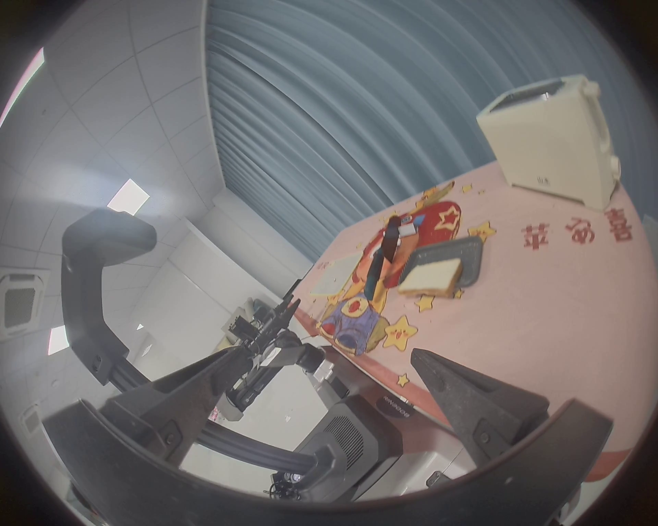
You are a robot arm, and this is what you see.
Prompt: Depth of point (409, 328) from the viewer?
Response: Point (409, 328) is at a depth of 0.268 meters.

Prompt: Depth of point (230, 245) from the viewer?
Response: Point (230, 245) is at a depth of 3.791 meters.

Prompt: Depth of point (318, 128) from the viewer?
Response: Point (318, 128) is at a depth of 1.128 meters.

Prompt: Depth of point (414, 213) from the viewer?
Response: Point (414, 213) is at a depth of 0.529 meters.

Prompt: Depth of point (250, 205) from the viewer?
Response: Point (250, 205) is at a depth of 3.701 meters.

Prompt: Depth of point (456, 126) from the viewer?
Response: Point (456, 126) is at a depth of 0.619 meters.

